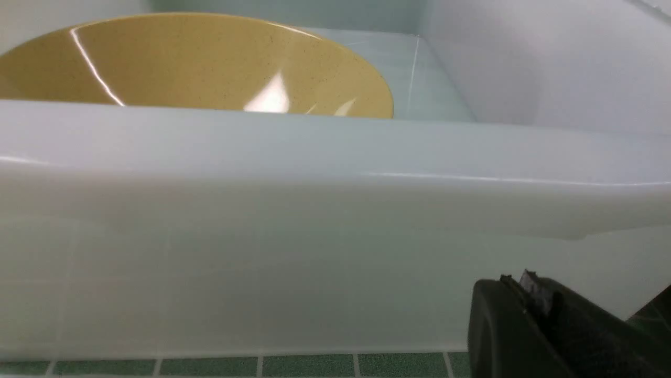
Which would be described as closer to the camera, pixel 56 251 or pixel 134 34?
pixel 56 251

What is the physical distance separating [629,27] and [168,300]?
28.4cm

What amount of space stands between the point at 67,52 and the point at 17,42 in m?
0.03

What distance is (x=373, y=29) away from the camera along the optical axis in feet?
1.94

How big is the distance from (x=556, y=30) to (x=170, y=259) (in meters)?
0.31

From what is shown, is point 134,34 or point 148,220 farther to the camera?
point 134,34

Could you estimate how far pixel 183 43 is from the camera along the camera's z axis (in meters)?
0.34

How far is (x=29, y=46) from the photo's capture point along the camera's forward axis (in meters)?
0.28

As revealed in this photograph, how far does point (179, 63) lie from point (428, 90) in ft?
0.83

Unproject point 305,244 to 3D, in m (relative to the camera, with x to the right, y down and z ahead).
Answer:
(-0.010, 0.016, 0.149)

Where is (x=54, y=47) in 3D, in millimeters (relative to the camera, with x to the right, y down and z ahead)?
(-173, -90, 291)

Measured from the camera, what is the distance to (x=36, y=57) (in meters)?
0.28

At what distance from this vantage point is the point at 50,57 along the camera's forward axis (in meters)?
0.29

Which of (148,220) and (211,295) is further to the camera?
(211,295)

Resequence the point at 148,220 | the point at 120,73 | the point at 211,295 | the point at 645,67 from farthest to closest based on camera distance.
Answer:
the point at 120,73, the point at 645,67, the point at 211,295, the point at 148,220

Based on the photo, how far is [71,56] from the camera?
0.986 ft

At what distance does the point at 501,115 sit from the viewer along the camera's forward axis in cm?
40.2

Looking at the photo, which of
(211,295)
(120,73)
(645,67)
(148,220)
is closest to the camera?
(148,220)

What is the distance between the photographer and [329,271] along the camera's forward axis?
0.16 m

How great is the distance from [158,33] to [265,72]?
0.08 meters

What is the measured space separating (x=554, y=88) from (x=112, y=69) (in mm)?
305

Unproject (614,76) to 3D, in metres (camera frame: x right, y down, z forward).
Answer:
(0.164, -0.070, 0.282)

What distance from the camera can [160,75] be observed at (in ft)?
1.10
